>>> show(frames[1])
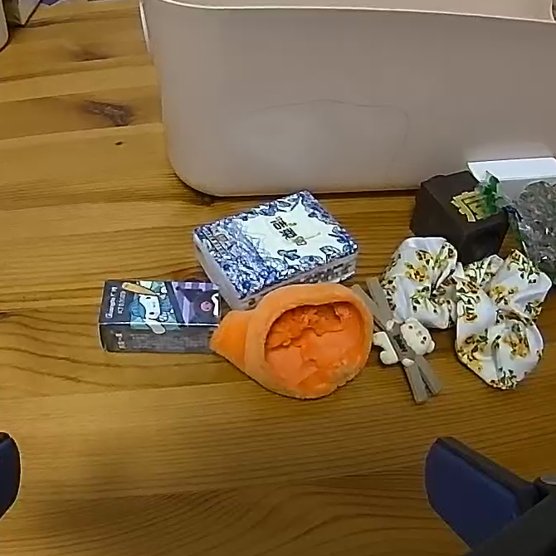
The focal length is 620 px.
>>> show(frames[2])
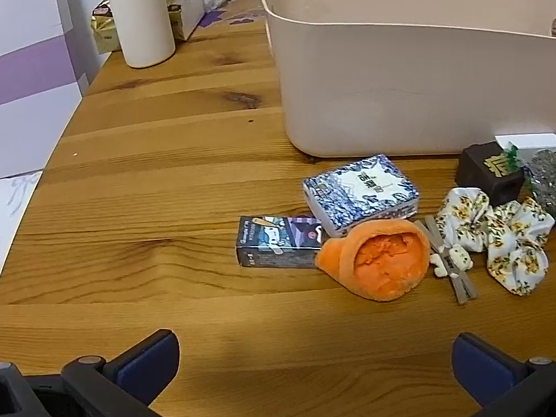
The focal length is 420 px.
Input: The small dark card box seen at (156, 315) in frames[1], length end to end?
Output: 50 millimeters
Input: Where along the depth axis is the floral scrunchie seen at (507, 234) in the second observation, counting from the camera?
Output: 232 millimeters
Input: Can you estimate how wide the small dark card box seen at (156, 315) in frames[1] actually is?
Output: 31 millimeters
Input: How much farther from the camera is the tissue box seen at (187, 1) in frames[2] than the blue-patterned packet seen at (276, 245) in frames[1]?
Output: 178 millimeters
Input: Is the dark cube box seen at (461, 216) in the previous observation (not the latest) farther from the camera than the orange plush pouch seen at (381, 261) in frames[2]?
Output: yes
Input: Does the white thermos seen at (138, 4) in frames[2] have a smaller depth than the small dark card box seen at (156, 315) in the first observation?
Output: no
